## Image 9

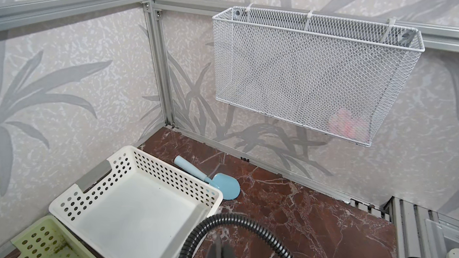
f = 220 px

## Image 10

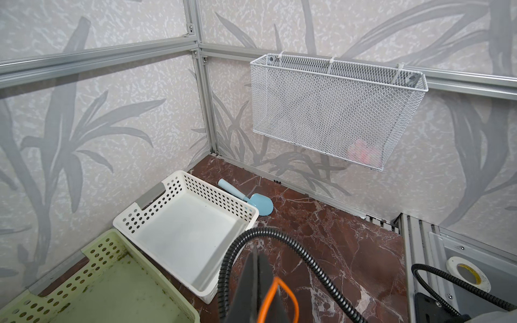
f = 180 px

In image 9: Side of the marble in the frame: right.
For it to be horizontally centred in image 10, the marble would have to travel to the left.
